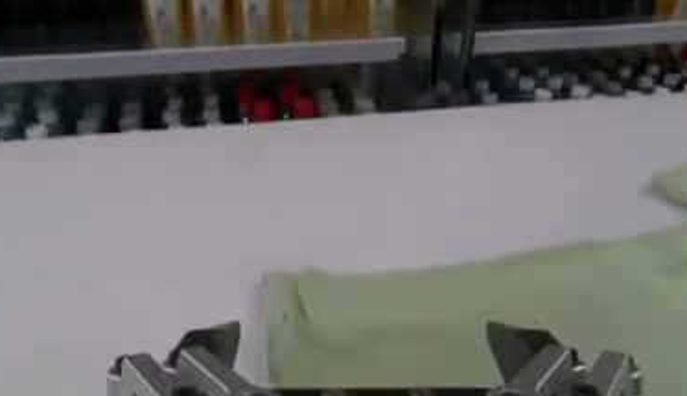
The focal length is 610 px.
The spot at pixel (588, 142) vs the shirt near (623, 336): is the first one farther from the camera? Yes
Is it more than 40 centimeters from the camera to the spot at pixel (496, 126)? Yes
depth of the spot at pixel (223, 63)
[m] 0.996 meters
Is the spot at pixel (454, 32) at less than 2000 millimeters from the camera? Yes
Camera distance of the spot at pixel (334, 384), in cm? 31.0 centimeters
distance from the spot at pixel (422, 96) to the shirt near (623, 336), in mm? 758 millimeters
